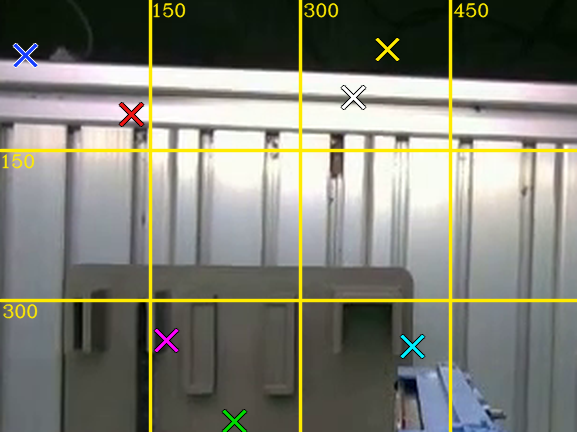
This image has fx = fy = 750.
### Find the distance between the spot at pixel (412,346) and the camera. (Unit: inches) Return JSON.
{"answer_in": 17.9}

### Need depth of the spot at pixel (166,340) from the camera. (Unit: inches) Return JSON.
{"answer_in": 17.9}

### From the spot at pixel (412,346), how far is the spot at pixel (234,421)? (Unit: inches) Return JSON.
{"answer_in": 4.6}

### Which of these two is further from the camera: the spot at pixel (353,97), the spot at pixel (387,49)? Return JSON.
{"answer": "spot at pixel (387,49)"}

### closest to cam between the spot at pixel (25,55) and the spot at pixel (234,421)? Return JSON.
{"answer": "spot at pixel (234,421)"}

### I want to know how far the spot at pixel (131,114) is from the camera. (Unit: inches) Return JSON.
{"answer_in": 18.8}

